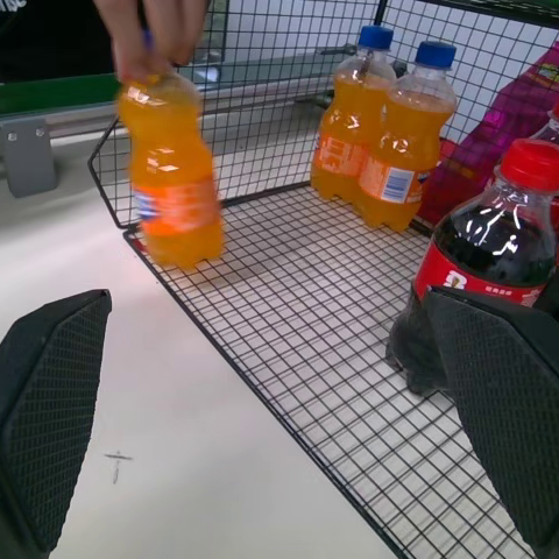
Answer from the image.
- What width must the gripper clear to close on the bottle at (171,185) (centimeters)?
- About 5.7 cm
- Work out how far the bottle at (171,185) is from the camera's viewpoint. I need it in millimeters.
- About 299 mm
